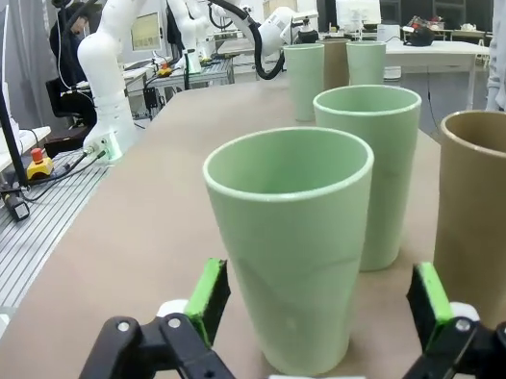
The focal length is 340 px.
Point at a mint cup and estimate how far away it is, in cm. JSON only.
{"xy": [314, 200], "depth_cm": 14.4}
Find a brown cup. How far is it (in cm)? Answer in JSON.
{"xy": [502, 159], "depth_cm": 16.2}
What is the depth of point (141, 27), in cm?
299.7
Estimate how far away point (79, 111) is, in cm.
253.6
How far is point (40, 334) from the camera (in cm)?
24.5
